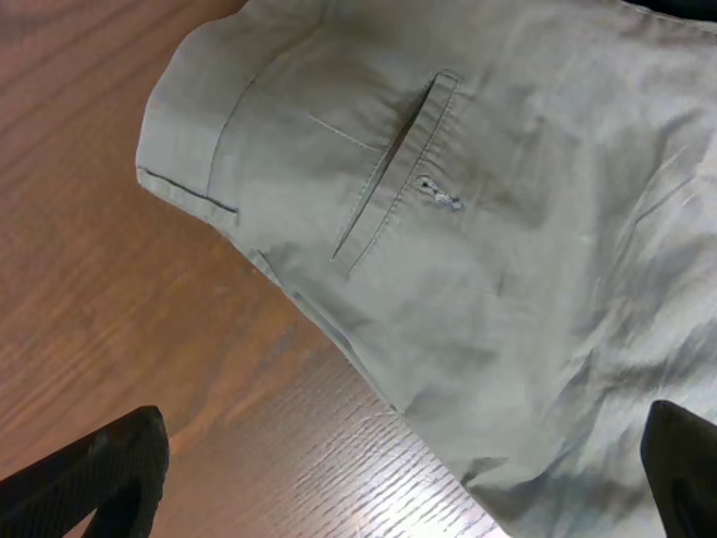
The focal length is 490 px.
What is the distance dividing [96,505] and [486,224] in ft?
0.580

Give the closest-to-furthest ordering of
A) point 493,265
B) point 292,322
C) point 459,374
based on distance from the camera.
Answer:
point 493,265
point 459,374
point 292,322

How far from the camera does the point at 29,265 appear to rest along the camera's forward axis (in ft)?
1.014

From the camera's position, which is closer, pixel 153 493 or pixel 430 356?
pixel 153 493

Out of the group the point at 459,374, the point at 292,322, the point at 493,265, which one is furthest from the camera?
the point at 292,322

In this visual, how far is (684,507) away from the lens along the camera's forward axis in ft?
0.253

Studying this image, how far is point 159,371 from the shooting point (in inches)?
11.94

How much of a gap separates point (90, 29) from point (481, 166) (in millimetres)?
242

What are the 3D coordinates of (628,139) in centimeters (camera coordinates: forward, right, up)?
(21.5, 12.6, 6.1)

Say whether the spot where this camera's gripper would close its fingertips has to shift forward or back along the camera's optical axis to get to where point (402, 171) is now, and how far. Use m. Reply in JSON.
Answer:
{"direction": "forward", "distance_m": 0.118}

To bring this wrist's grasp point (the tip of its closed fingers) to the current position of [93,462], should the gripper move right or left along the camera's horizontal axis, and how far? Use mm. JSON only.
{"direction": "left", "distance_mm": 50}

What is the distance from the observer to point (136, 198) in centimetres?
29.7

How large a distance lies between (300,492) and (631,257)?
0.753 ft

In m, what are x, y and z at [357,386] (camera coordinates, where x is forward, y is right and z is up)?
(0.287, 0.000, -0.069)

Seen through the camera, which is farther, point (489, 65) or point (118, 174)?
point (118, 174)

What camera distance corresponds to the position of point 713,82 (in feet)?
0.665

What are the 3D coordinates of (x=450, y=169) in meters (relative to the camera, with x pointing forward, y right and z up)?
(0.216, 0.042, 0.045)

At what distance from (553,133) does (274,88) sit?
0.429 feet

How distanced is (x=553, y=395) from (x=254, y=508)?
0.630ft

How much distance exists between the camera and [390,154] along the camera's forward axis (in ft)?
0.705

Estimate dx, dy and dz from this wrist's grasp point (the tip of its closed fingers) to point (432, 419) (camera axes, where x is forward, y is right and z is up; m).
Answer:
(0.158, 0.031, -0.044)

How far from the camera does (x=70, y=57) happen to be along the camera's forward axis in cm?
29.5

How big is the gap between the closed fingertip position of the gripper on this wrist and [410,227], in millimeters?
131

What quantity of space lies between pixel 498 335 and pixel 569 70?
0.127 m

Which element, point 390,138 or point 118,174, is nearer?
point 390,138

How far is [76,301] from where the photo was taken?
1.007 ft

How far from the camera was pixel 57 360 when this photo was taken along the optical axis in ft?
1.023
